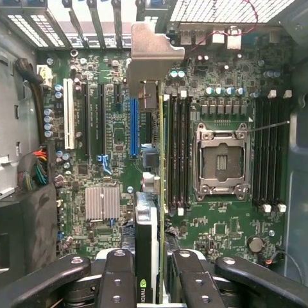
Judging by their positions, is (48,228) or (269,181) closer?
(48,228)

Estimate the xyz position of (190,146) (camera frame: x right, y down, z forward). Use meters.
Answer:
(0.047, -0.010, 0.335)

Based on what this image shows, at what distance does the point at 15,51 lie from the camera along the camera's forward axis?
9.85 inches

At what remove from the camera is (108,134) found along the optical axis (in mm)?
325

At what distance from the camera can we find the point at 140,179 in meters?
0.33

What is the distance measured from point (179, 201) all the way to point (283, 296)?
0.26 meters

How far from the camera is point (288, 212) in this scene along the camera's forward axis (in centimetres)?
35.1

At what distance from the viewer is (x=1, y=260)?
0.638 ft

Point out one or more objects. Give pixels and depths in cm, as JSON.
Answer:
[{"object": "motherboard", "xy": [104, 147], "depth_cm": 32.3}]

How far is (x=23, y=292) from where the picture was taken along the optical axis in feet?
0.24

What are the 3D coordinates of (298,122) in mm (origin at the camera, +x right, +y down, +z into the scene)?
(186, -40, 338)

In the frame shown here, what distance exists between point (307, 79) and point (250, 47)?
7.9 cm

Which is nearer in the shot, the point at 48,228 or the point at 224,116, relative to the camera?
the point at 48,228

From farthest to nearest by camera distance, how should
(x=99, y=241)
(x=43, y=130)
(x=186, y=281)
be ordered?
(x=99, y=241) > (x=43, y=130) > (x=186, y=281)

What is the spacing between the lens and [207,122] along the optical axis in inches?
13.24

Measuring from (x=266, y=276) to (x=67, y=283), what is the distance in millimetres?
70

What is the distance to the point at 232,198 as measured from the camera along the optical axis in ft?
1.14

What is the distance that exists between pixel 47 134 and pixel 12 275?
167 mm
